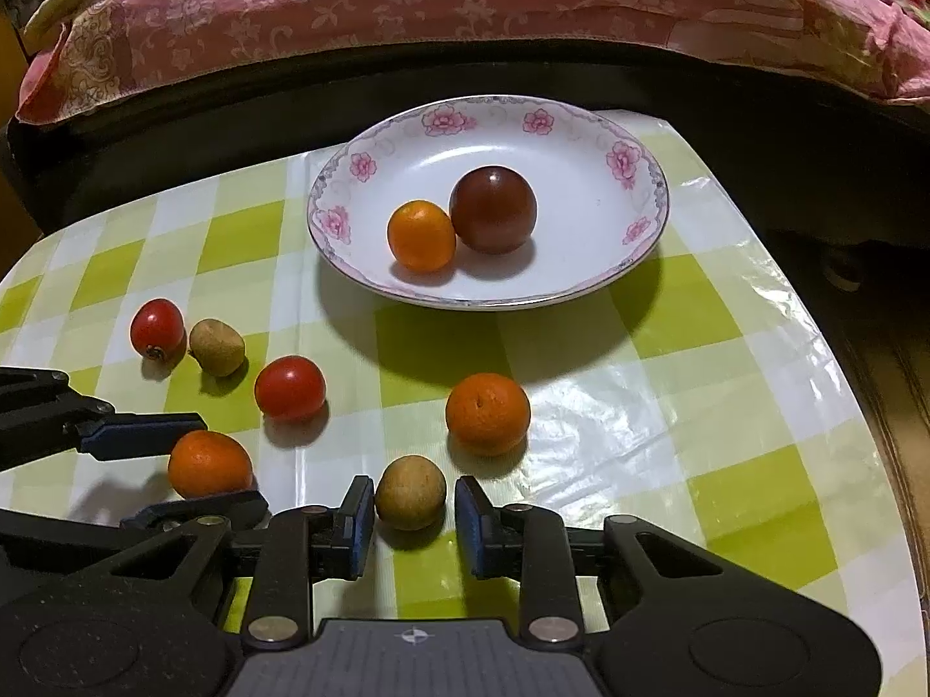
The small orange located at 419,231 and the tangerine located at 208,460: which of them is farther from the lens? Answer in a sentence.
Of the small orange located at 419,231 and the tangerine located at 208,460, the camera is farther from the small orange.
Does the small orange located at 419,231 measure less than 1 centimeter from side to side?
no
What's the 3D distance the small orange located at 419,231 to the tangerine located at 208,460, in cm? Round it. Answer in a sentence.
A straight line from the small orange located at 419,231 to the tangerine located at 208,460 would be 13 centimeters long.
